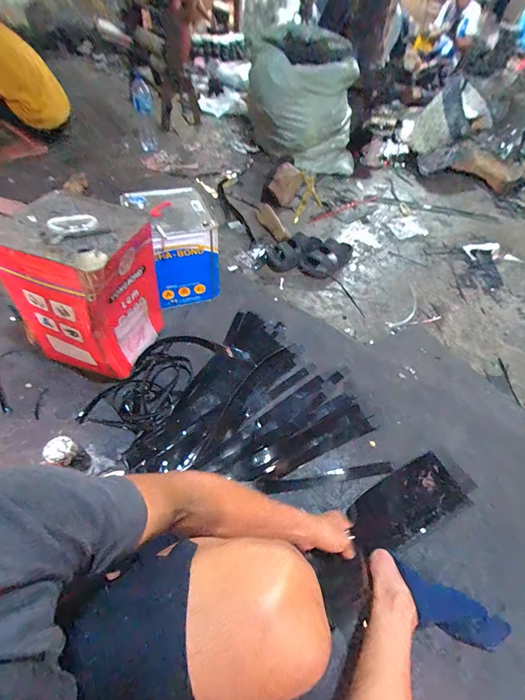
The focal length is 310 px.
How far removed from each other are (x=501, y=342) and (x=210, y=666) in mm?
1238

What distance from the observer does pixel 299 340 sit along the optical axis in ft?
3.15

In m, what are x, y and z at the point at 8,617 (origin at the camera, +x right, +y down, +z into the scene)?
(-0.136, 0.143, 0.166)

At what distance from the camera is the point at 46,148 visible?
1733mm

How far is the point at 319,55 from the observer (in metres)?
1.54

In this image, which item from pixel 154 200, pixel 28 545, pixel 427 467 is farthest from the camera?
pixel 154 200

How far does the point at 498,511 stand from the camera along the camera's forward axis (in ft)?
2.27

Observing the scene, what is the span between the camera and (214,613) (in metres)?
0.25

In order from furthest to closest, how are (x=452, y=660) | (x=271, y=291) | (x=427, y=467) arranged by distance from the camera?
(x=271, y=291)
(x=427, y=467)
(x=452, y=660)

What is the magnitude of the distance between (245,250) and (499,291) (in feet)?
3.43

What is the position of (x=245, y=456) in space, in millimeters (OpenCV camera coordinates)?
(-41, 260, 753)

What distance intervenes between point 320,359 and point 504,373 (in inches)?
24.25

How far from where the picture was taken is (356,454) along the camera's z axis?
2.599 ft

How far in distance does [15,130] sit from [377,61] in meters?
1.90

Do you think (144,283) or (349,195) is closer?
(144,283)

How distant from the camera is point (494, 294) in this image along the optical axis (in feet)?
4.11

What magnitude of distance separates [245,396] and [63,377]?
474mm

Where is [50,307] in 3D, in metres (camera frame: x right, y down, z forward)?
(-0.431, -0.087, 0.629)

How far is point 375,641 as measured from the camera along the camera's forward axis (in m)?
0.49

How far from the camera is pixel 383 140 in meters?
1.80

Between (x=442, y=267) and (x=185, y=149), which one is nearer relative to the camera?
(x=442, y=267)

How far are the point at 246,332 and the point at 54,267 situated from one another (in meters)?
0.53

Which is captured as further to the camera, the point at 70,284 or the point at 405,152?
the point at 405,152
